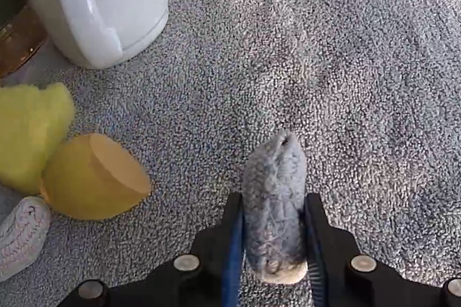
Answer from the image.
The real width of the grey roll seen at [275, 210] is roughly 2.0 cm.
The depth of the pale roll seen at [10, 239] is 10.7 cm.
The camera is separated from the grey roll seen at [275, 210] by 10.2 cm.
